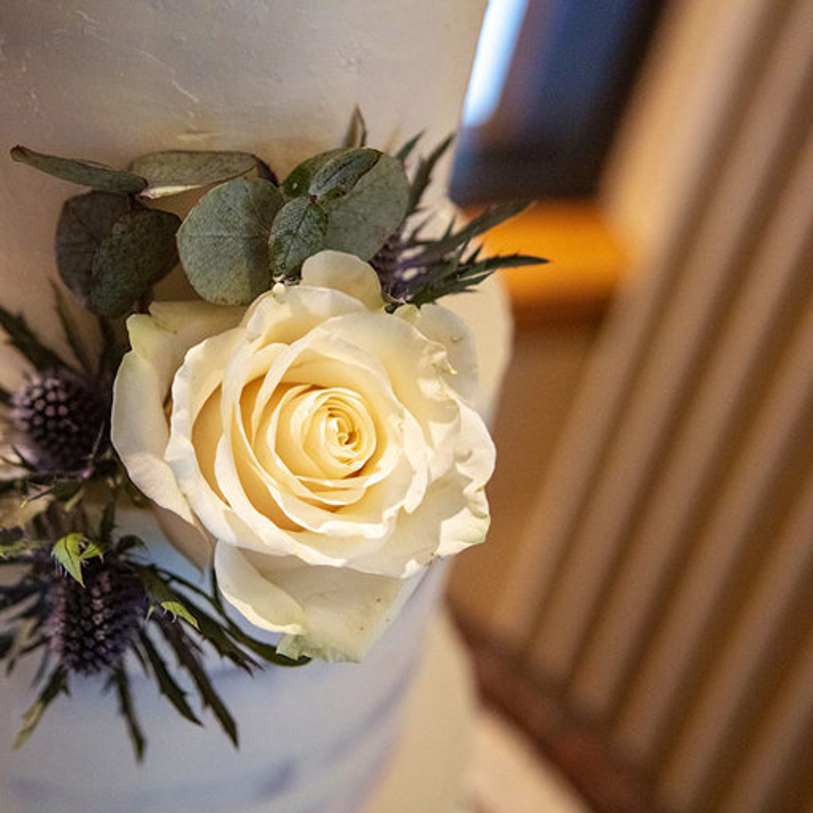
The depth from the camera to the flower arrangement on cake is 343 millimeters.
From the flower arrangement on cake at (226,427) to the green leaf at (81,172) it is 60 millimeters.
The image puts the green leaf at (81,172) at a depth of 358 millimeters.
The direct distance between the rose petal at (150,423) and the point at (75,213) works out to 50 millimeters.
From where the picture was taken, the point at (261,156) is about 381 millimeters away.
